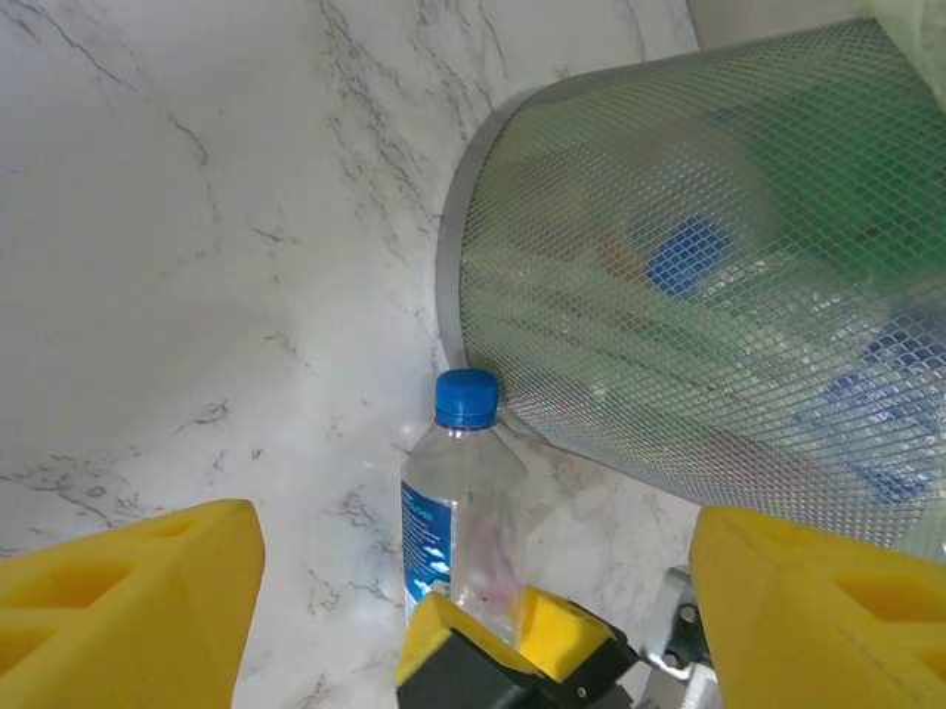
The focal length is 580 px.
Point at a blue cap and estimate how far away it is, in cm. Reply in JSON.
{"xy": [467, 392], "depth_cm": 26.9}
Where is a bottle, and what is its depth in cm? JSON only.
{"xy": [461, 476], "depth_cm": 27.5}
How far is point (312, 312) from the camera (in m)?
0.24
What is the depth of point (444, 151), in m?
0.28
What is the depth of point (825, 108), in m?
0.18
